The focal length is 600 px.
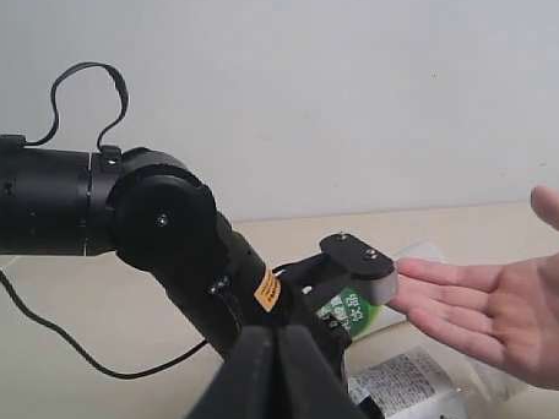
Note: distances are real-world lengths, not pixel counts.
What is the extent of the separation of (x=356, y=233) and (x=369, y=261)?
386 mm

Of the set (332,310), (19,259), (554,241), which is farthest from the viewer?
(19,259)

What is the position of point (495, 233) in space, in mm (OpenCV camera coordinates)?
(235, 26, 663)

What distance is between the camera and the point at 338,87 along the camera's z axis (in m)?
0.721

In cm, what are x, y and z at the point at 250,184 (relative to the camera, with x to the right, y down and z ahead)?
(-4.1, -3.5, 84.8)

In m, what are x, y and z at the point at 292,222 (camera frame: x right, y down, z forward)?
(0.018, 0.018, 0.840)

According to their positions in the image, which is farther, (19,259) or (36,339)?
(19,259)

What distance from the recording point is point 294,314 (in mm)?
358

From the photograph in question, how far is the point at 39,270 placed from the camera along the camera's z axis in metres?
0.938

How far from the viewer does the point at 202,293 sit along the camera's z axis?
1.108 feet

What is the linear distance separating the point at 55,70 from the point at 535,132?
64.0 centimetres

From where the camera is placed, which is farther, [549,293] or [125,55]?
[125,55]

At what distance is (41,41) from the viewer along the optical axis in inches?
33.22

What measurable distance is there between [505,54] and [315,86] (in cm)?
21.5

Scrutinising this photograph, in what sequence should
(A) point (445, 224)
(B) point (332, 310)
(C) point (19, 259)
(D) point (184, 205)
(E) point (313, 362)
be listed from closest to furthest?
1. (E) point (313, 362)
2. (D) point (184, 205)
3. (B) point (332, 310)
4. (A) point (445, 224)
5. (C) point (19, 259)

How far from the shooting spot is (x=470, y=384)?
1.570 feet

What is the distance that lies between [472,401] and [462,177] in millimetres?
324

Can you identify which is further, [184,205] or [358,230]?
[358,230]

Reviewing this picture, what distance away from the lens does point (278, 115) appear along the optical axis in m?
0.772

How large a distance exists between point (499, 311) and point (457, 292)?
3.1 cm

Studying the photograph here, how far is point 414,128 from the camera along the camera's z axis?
71.2 cm

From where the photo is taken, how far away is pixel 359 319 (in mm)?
530

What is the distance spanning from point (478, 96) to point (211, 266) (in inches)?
17.59
